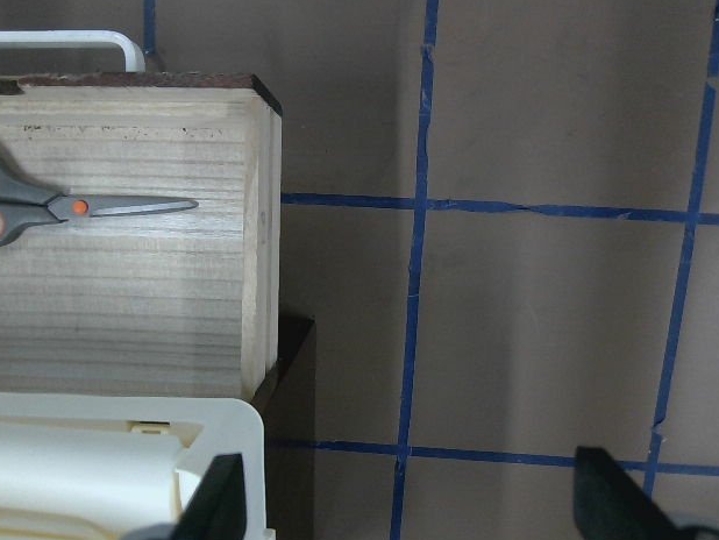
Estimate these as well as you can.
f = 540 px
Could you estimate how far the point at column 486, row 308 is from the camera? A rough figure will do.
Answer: About 50 cm
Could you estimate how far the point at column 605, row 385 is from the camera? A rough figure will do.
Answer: About 50 cm
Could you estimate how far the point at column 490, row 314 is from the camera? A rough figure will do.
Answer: About 50 cm
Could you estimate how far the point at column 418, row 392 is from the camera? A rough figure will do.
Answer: About 51 cm
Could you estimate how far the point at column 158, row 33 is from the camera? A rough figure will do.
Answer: About 47 cm
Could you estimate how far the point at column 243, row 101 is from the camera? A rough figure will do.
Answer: About 32 cm
